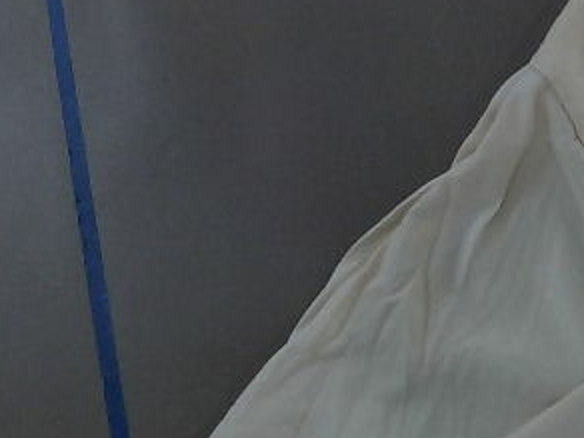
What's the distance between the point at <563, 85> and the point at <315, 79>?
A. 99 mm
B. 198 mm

A

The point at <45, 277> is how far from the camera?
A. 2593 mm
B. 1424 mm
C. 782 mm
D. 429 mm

D

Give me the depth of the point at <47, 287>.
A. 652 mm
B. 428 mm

B

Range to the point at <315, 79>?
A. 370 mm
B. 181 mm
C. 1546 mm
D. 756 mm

A

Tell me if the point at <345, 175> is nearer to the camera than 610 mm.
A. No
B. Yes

B

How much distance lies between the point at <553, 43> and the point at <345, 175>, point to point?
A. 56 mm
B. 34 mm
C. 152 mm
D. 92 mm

D

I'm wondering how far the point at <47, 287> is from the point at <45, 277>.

5 mm

